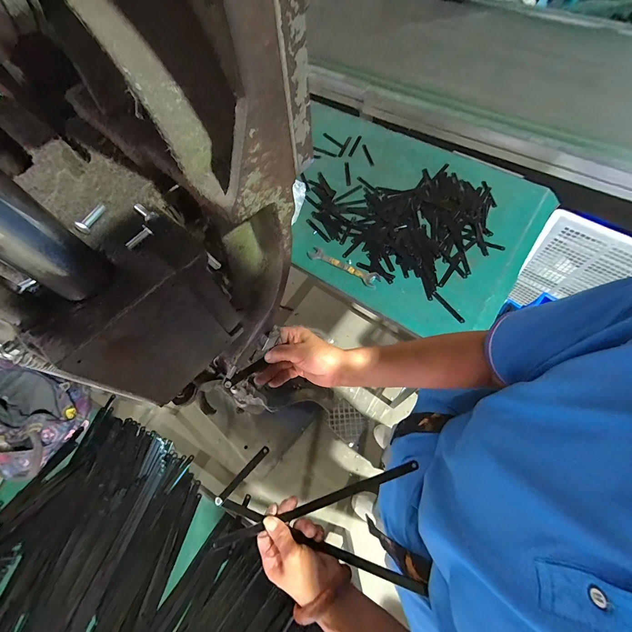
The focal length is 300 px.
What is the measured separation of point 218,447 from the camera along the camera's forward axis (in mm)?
1416

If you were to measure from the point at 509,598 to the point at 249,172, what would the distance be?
33.9 centimetres

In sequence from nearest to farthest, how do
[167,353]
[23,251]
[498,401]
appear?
[23,251] < [167,353] < [498,401]

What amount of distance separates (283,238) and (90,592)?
2.670 feet

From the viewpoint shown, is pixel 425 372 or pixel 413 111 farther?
pixel 413 111

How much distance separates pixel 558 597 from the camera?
20.0 centimetres

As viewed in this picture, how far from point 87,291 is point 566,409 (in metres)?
0.334

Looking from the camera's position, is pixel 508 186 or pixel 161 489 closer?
pixel 161 489

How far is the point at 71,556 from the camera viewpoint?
61.9cm

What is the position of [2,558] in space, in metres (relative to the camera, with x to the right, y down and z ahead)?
(-0.641, 0.496, 0.621)

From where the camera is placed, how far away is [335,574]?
1.179ft

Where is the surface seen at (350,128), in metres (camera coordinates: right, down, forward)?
(0.118, -0.635, 1.026)

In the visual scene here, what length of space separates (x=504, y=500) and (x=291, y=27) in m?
0.348

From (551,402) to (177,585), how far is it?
75.2 cm

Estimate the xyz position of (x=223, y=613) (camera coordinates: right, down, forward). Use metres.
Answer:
(-0.176, 0.561, 0.573)

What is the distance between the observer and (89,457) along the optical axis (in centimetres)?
67.4

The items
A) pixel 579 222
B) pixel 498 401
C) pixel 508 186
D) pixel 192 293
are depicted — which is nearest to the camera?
pixel 192 293

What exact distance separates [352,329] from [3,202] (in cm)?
153.4

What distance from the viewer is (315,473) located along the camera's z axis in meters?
1.388

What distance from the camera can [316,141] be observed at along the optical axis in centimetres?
101.0

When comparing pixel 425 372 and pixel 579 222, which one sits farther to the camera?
pixel 579 222

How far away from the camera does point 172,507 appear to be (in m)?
0.642

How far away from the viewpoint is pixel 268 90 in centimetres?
14.9
